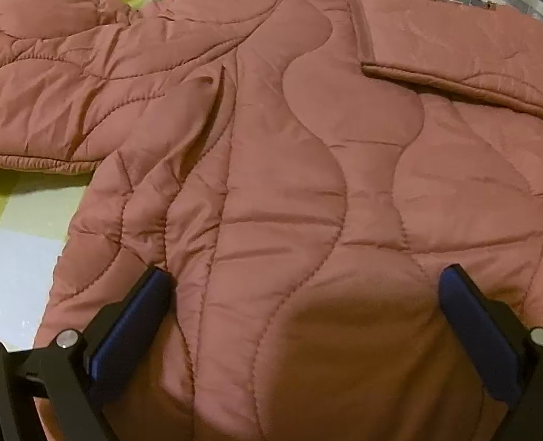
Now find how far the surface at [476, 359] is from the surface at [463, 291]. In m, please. I get 0.023 metres.
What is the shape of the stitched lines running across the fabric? Wavy and curved
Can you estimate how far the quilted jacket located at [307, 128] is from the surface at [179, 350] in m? 0.108 metres or so.
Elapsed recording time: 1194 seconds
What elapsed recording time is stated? 1194 seconds
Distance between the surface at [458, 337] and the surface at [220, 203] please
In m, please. Just about 0.097 metres.
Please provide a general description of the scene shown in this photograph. A reddish-brown quilted textile item, which appears to be a garment, is spread out and fills most of the view. Two dark gripper fingers enter from the lower left and lower right and rest against the material. A pale surface with greenish areas is visible at the left edge.
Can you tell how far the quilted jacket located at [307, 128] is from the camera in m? I'd estimate 0.144 metres.
